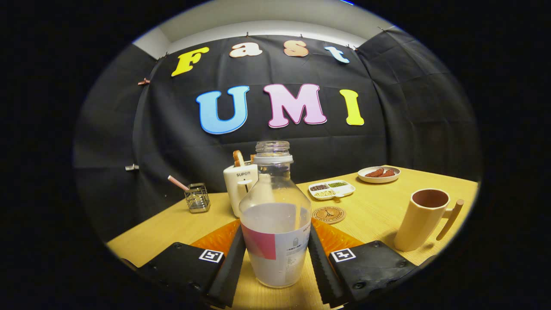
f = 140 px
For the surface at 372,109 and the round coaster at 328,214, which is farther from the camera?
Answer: surface at 372,109
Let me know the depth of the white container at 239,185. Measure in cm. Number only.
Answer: 33.4
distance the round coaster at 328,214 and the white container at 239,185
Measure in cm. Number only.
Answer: 24.6
